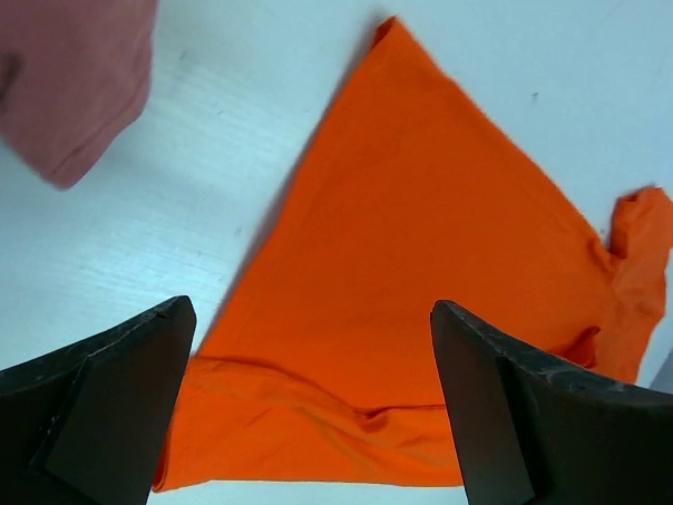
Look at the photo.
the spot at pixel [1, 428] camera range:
6.2 cm.
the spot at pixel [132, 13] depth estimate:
14.2 cm.
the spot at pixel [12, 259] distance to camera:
20.8 cm.
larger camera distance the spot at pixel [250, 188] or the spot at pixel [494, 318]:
The spot at pixel [494, 318].
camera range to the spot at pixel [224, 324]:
27.6 cm.
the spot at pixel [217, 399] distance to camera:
28.8 cm.
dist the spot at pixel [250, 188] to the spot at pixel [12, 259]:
12.5 cm.
